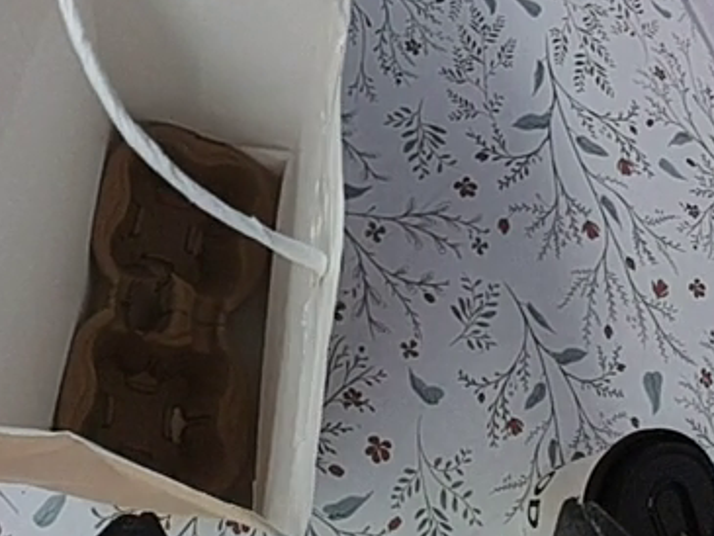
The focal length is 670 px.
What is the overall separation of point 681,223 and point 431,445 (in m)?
0.285

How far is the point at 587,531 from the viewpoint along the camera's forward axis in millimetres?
85

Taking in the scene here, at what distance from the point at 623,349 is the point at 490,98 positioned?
0.722ft

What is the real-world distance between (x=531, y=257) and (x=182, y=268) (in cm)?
24.6

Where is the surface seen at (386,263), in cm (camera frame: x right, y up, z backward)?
(2.0, 0.3, -44.7)

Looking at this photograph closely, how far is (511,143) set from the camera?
0.502 metres

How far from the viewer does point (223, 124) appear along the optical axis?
39.1 cm

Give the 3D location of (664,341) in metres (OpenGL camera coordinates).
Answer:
(0.233, -0.059, -0.471)

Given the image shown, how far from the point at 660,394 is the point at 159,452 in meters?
0.349

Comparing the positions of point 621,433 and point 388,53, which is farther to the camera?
point 388,53

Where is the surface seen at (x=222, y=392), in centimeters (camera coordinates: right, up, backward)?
(-7.5, -7.0, -36.6)

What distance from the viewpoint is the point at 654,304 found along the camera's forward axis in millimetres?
481

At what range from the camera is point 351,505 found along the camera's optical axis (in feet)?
1.279

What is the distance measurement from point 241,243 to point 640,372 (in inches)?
11.81

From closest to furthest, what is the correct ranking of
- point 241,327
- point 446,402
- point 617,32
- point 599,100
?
1. point 241,327
2. point 446,402
3. point 599,100
4. point 617,32

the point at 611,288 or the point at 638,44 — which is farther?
the point at 638,44

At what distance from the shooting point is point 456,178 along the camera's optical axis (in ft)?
1.575

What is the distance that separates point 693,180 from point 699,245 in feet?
0.203

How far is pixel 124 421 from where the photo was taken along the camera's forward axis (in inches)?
13.91

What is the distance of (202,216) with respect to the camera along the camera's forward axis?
38.7cm

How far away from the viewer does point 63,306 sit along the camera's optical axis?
0.313m

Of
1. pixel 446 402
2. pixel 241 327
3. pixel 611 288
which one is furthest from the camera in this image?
pixel 611 288

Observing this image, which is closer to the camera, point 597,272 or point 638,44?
point 597,272
